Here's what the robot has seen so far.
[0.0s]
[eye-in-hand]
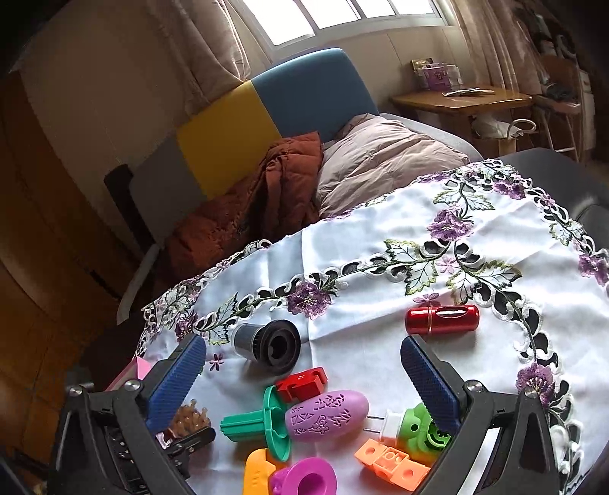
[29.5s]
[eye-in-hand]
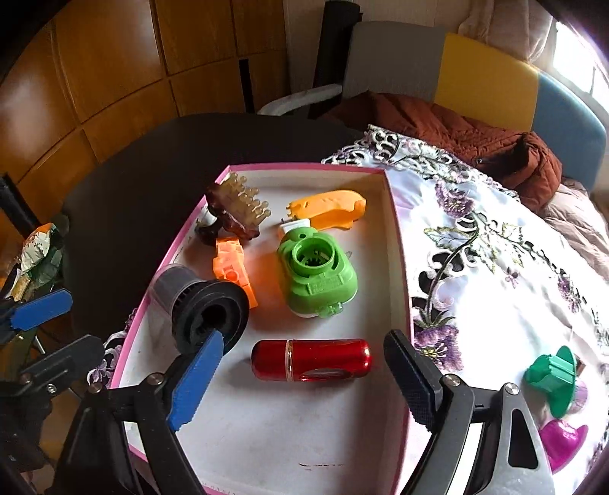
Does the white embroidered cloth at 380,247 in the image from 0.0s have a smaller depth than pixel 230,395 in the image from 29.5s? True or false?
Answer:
False.
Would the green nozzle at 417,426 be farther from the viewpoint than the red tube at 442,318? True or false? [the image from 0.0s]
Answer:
False.
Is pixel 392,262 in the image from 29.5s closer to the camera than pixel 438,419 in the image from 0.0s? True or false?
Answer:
False.
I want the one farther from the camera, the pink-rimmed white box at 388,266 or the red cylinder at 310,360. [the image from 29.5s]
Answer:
The pink-rimmed white box.
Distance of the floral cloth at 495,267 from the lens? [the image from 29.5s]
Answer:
19.1 centimetres.
